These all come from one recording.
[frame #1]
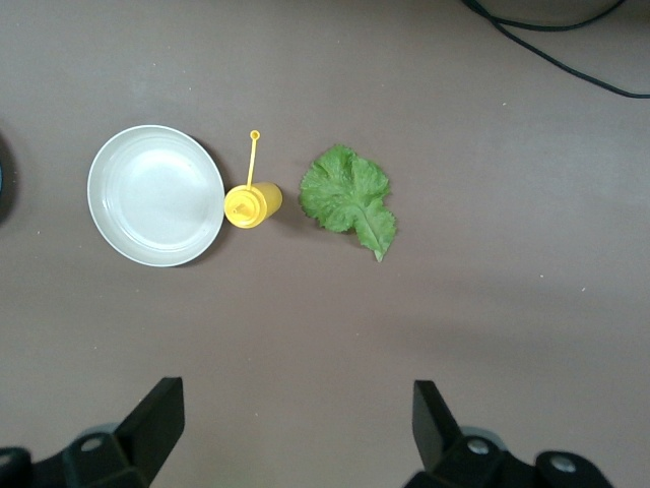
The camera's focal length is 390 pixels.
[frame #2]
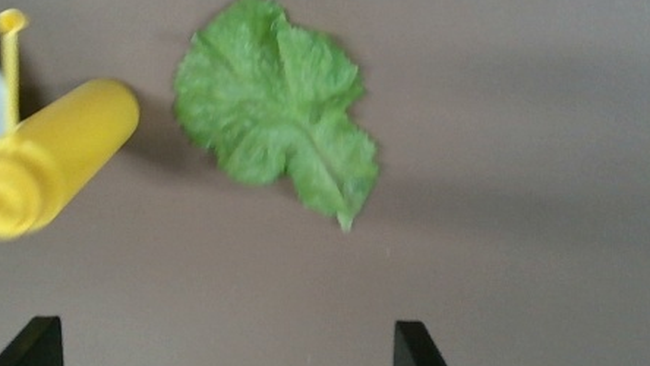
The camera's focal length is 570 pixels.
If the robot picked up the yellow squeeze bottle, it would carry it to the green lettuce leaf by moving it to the right in the frame.
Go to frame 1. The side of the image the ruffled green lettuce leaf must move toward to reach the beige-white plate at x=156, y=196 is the left.
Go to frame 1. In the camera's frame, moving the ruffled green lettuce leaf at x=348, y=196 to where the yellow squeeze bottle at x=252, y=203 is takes 10.9cm left, 2.4cm down and 13.3cm back.
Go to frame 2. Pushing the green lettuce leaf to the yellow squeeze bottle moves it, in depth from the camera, closer
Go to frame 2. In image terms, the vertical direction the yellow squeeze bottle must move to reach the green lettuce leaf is up.
